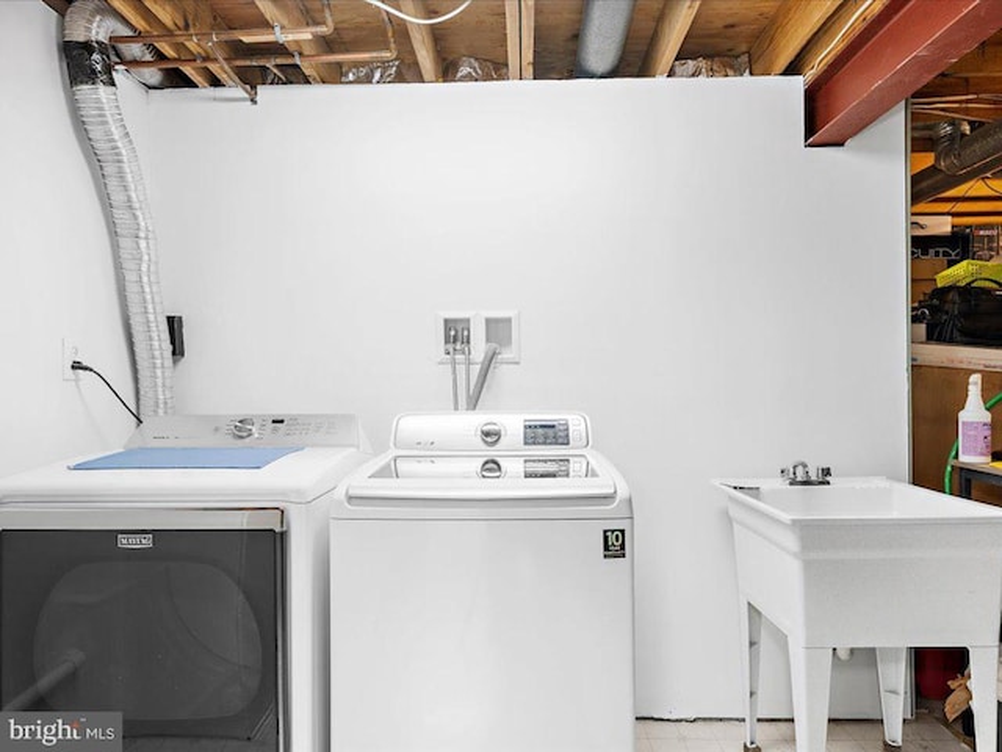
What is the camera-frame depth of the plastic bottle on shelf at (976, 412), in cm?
243.4
